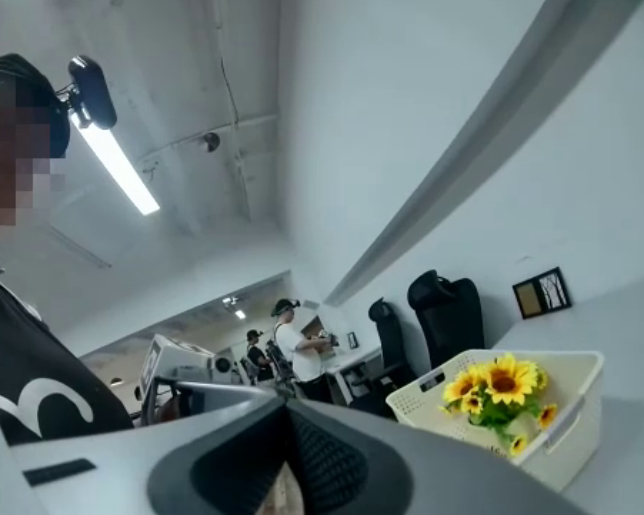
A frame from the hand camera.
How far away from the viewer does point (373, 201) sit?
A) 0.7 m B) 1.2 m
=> B
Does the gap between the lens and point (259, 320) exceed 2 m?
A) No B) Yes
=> B
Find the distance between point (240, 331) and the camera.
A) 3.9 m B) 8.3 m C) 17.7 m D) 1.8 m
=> A
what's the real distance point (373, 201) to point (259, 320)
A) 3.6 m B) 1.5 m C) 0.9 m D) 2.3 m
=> A
